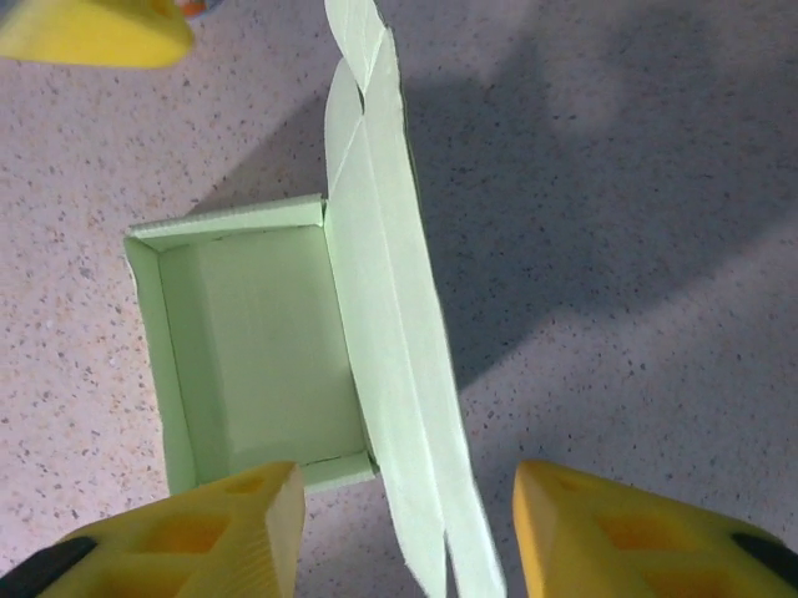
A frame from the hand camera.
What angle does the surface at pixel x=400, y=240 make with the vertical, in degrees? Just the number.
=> 7
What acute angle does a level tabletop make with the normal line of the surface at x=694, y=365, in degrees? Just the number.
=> 90
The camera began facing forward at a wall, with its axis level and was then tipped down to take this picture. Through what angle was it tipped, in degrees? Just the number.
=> 82
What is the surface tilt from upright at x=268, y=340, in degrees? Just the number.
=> 90
